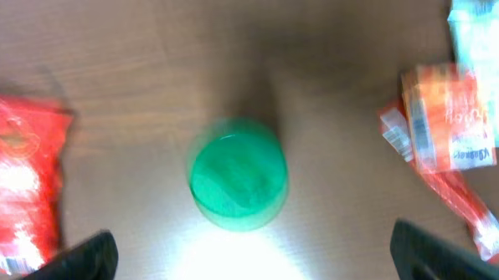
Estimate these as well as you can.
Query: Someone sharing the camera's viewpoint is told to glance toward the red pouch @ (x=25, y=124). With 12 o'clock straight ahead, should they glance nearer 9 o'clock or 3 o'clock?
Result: 9 o'clock.
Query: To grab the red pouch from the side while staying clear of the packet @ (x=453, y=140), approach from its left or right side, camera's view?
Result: Left.
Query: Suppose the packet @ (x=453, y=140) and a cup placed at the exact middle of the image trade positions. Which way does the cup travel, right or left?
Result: Right.
